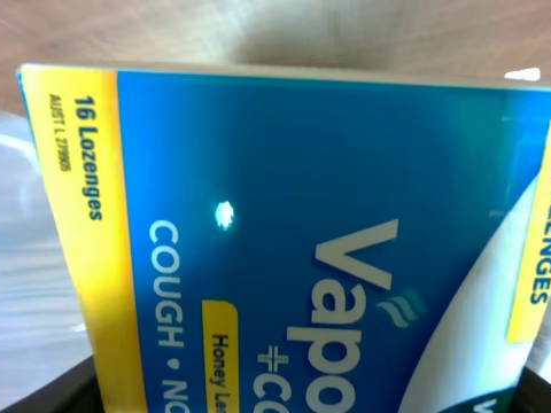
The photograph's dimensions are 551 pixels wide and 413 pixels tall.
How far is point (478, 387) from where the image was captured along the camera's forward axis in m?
0.059

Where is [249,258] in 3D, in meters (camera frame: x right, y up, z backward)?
(-0.004, -0.008, -0.054)

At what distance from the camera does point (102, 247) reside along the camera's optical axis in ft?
0.184

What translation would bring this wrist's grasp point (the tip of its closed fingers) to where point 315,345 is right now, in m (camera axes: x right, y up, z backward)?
(0.000, 0.013, 0.037)

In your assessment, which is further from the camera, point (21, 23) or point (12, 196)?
point (12, 196)

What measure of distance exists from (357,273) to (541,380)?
0.128 ft

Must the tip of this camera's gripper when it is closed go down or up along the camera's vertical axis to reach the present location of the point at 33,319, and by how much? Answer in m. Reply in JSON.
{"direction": "down", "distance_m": 0.024}

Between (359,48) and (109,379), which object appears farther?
(359,48)

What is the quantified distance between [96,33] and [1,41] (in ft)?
0.124

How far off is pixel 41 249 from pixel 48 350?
0.062 metres

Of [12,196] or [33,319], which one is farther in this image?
[33,319]

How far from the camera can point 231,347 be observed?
5.9 cm

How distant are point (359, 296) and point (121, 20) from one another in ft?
0.470

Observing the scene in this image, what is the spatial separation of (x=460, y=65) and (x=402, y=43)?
0.026m

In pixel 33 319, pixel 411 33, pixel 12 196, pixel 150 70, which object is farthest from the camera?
pixel 33 319

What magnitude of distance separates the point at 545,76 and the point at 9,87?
0.714 feet

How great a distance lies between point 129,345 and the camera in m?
0.062

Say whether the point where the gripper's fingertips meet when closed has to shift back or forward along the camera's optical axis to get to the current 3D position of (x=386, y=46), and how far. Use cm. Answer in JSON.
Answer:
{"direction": "forward", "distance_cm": 4.8}

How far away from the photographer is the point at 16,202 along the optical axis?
0.176 m

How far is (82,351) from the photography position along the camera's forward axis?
0.677ft

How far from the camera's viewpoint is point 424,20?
5.45 inches

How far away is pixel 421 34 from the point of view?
0.140m

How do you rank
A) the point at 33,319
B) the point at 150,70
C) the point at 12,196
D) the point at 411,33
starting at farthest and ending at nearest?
the point at 33,319, the point at 12,196, the point at 411,33, the point at 150,70

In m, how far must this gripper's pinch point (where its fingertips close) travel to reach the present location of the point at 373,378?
0.038

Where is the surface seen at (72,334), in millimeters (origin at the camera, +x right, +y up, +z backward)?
(-106, -68, -202)

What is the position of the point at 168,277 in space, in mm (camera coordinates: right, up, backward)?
(-16, -10, -56)

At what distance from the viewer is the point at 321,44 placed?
144mm
